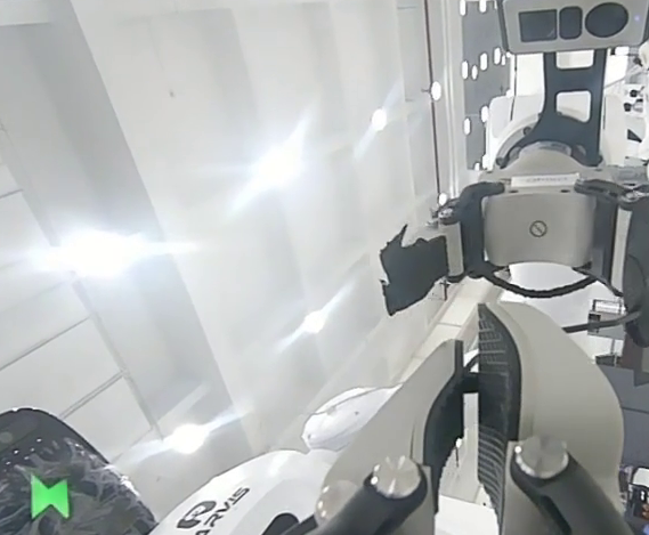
Estimate how far from the lens point <108, 353> is. Report lengths in feet. No need to be exact.
Answer:
approx. 14 feet
Of the two, point <460, 118> and point <278, 391>, which is closest to the camera?
Answer:
point <278, 391>
How far back from the lens is point <368, 0>? Report lengths in feet. No need to be exact.
Answer:
approx. 20 feet
distance from camera to point <32, 88>? Report lengths in feet. No need to be exact.
Answer:
approx. 13 feet
